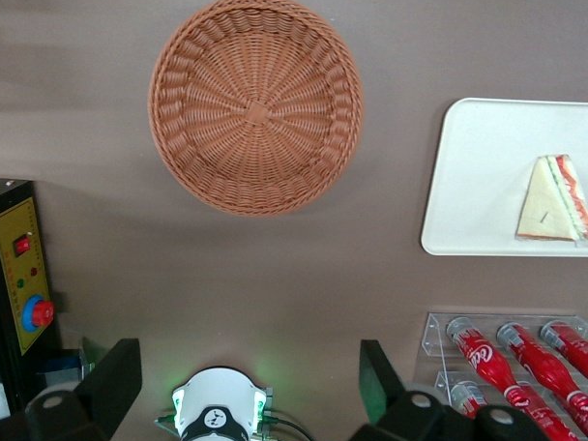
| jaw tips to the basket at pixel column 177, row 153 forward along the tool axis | 15.9 in |
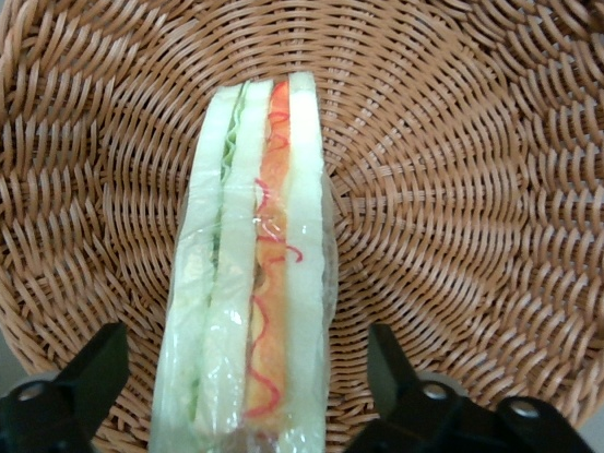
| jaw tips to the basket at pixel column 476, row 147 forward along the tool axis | 1.9 in |
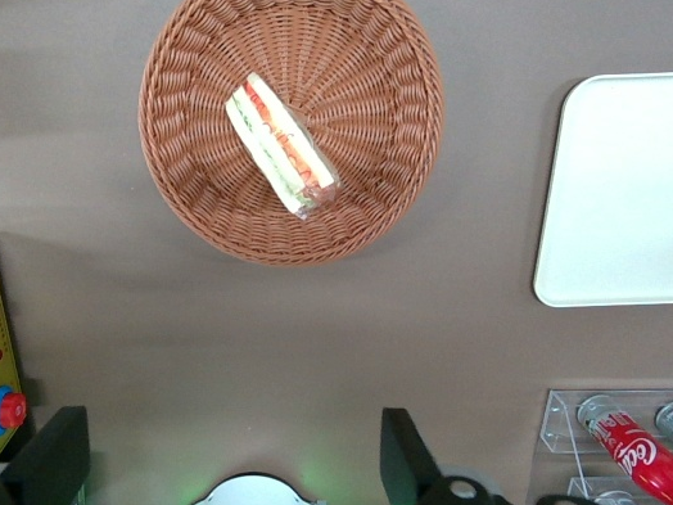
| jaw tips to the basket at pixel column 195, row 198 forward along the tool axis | 15.0 in |
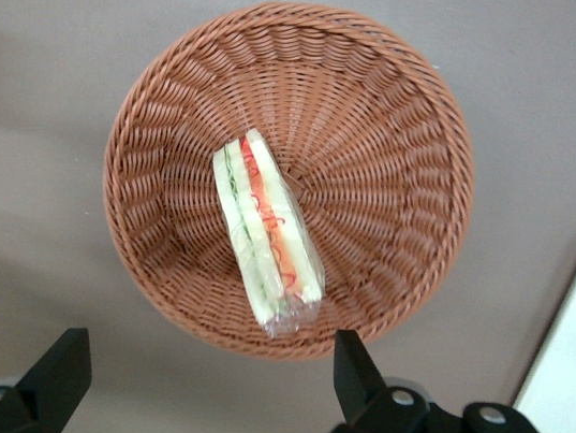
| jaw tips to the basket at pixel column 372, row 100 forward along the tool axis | 8.0 in |
